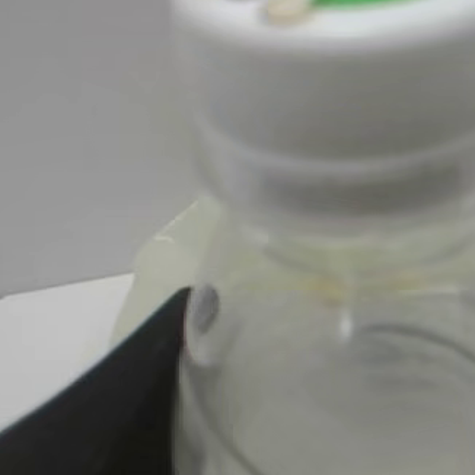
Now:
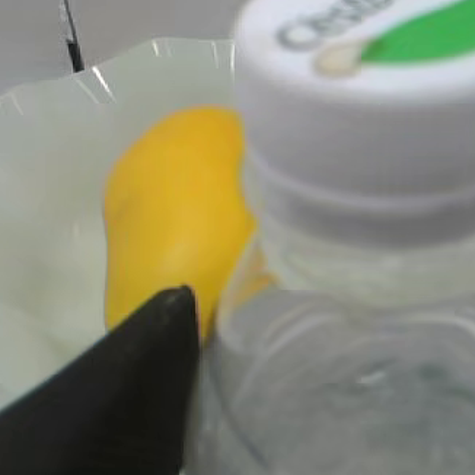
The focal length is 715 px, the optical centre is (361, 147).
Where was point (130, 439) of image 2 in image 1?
on the gripper
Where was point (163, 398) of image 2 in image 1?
on the gripper
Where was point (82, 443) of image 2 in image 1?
on the gripper
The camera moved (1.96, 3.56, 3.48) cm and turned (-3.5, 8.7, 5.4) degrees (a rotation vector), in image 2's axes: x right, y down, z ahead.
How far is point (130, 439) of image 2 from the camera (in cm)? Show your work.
In image 1: it moves with the camera, so can't triangulate
Estimated depth ≈ 9.3 cm
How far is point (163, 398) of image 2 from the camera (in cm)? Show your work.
In image 1: it moves with the camera, so can't triangulate
Estimated depth ≈ 10.4 cm
